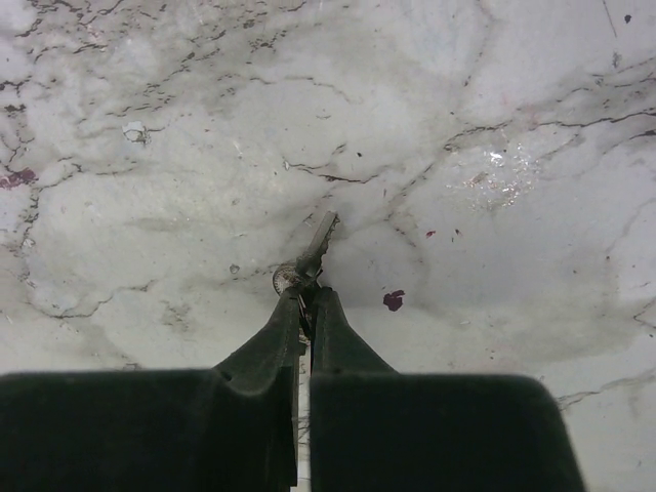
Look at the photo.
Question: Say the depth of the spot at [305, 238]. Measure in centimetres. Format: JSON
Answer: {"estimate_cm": 14.1}

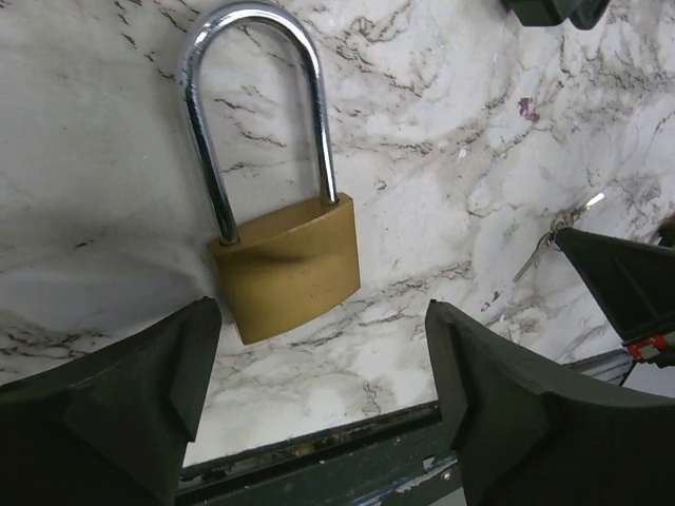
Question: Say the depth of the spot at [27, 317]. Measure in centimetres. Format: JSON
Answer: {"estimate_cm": 12.4}

